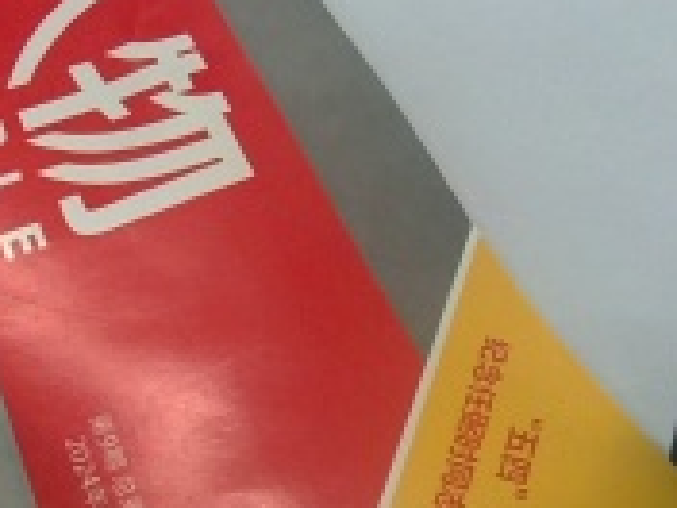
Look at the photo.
What distance is point (144, 348) from the camera at? No need to be exact.
Answer: around 10 cm
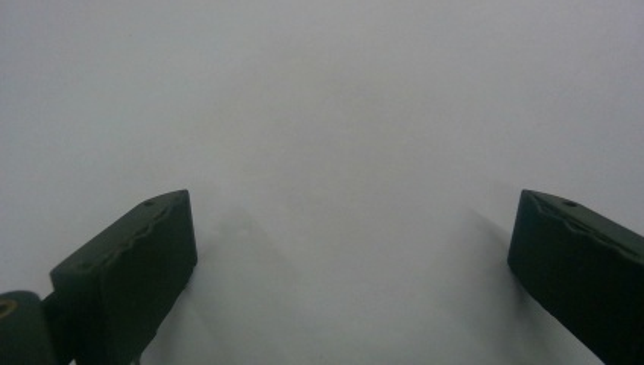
What distance is point (49, 49) from the camera at? No need to be exact.
Answer: around 14 cm
